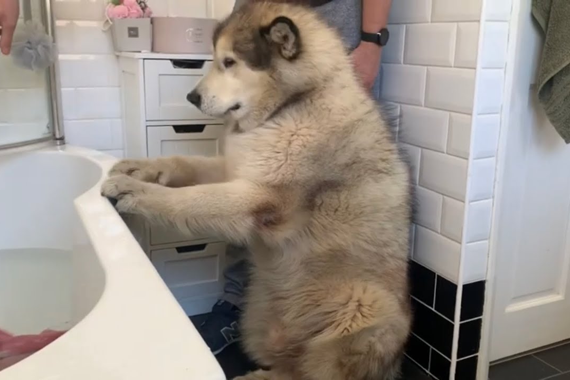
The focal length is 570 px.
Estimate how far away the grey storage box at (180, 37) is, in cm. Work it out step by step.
Opposite edges: (152, 34), (212, 35)
Real size ≈ 22.4 cm
Size in the image = √((212 - 152)² + (35 - 34)²) = 60 px
Depth = focal length · real size / size in the image = 570 · 22.4 / 60 = 212.8 cm
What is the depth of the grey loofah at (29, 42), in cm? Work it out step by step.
Opposite edges: (32, 20), (32, 70)
Real size ≈ 17.5 cm
Size in the image = 70 - 20 = 50 px
Depth = focal length · real size / size in the image = 570 · 17.5 / 50 = 199.5 cm
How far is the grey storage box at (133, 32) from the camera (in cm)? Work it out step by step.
Opposite edges: (111, 34), (151, 34)
Real size ≈ 15.4 cm
Size in the image = 151 - 111 = 40 px
Depth = focal length · real size / size in the image = 570 · 15.4 / 40 = 219.4 cm
